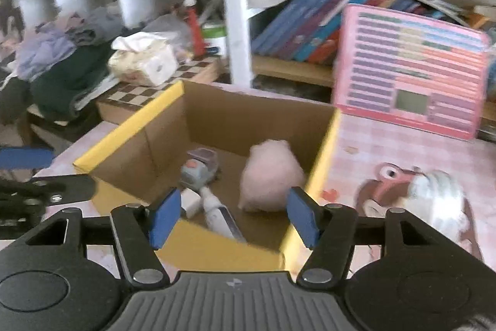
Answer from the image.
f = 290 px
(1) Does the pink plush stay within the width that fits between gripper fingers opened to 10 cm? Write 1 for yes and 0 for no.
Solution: 1
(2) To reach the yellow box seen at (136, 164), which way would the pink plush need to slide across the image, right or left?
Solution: Left
